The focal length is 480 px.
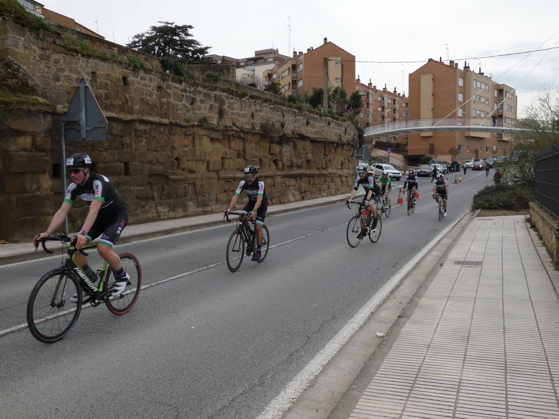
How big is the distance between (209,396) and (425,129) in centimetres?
6736

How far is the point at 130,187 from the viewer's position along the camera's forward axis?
13727 millimetres

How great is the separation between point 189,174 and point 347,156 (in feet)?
55.2

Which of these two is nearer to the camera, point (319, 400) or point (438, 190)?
point (319, 400)

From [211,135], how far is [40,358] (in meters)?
13.4

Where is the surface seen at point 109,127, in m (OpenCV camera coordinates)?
(-4.60, -2.24, 13.06)

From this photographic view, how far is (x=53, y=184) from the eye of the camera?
1130 cm

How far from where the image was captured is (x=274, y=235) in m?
12.7

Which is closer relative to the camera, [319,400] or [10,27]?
[319,400]

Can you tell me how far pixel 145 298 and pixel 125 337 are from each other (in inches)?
58.8

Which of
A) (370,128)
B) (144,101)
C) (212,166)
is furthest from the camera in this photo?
(370,128)

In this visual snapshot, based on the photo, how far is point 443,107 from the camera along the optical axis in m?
77.5

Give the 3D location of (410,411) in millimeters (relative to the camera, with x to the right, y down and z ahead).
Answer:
(861, 1327, 3162)

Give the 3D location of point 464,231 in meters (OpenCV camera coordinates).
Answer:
(4.99, 0.61, 13.05)

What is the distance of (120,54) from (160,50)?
33983 millimetres

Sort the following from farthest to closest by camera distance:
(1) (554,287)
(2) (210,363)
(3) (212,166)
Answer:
(3) (212,166) → (1) (554,287) → (2) (210,363)

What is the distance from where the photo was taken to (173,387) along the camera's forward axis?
3.67 metres

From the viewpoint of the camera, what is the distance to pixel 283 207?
20469mm

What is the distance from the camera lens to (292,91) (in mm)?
78938

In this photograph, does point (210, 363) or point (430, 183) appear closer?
point (210, 363)

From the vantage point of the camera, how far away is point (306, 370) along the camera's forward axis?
404cm

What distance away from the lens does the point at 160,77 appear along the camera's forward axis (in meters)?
14.9

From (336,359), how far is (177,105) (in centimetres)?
1281
